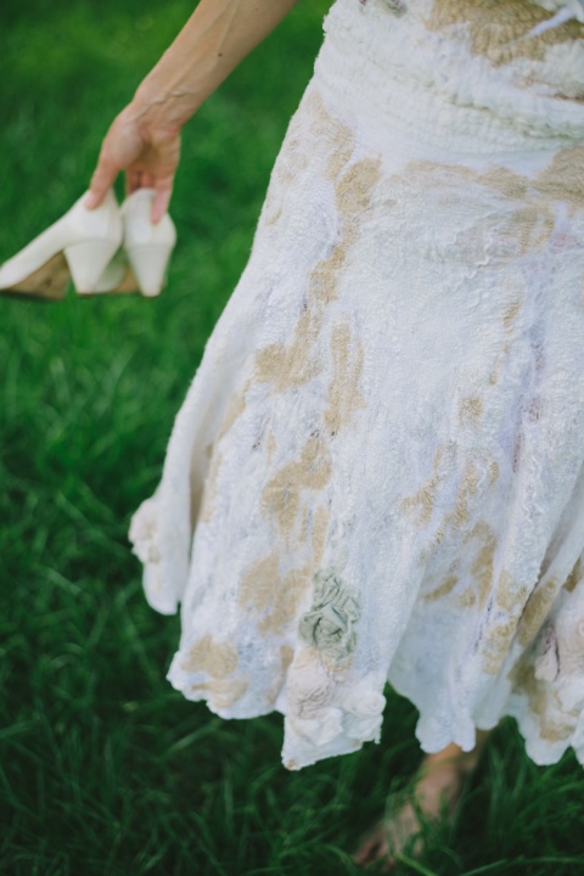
Checking: how far is the white high heel shoe at [140, 250] from my camera right now?
[a] 0.42 m
[b] 0.22 m
[c] 0.80 m
[d] 1.53 m
=> [d] 1.53 m
